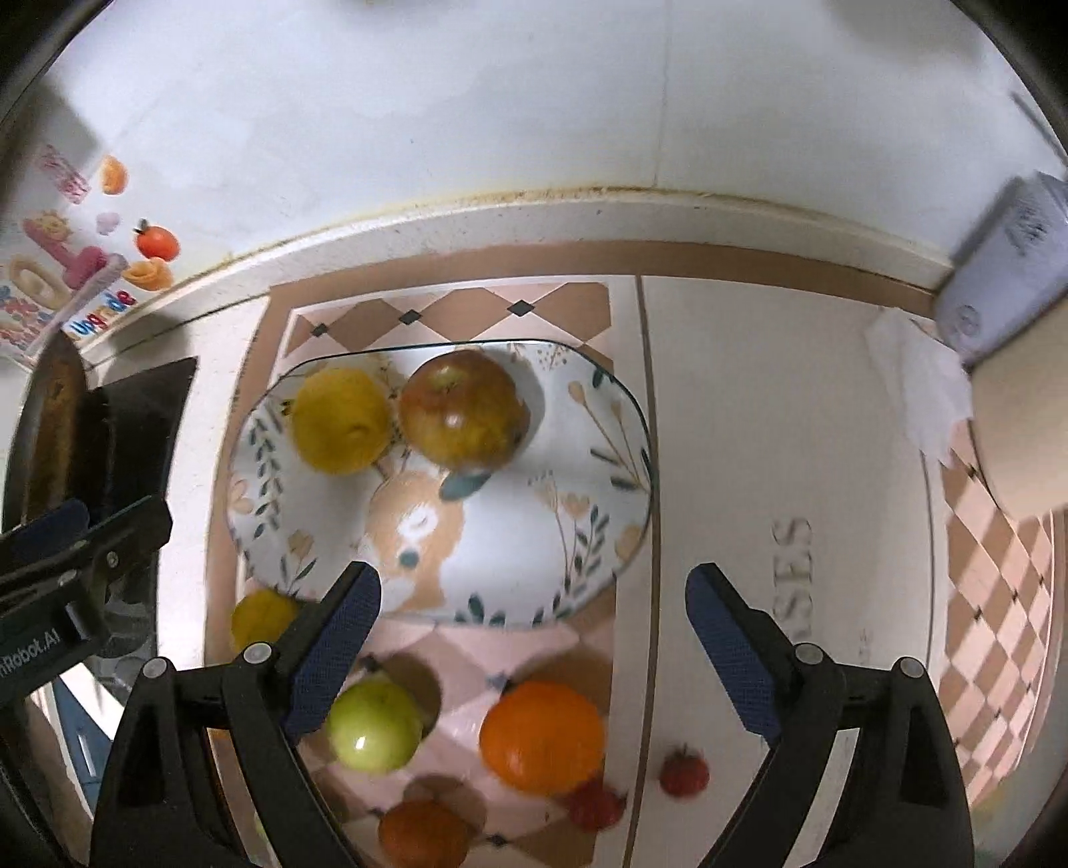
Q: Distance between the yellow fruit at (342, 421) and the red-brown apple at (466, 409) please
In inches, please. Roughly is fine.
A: approximately 3 inches
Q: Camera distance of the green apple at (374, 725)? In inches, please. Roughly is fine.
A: approximately 7 inches
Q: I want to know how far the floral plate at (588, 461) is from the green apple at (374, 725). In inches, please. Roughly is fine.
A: approximately 7 inches
